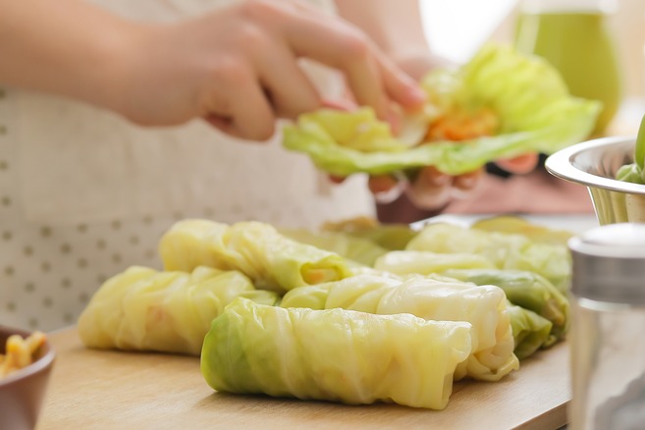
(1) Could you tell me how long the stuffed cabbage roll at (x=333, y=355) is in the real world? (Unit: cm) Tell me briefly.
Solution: Around 10.4 cm, longest side.
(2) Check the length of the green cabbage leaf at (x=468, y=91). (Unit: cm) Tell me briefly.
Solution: Probably 18.9 cm.
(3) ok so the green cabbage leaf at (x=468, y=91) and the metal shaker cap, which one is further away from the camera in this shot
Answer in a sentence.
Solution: The green cabbage leaf sits farther back.
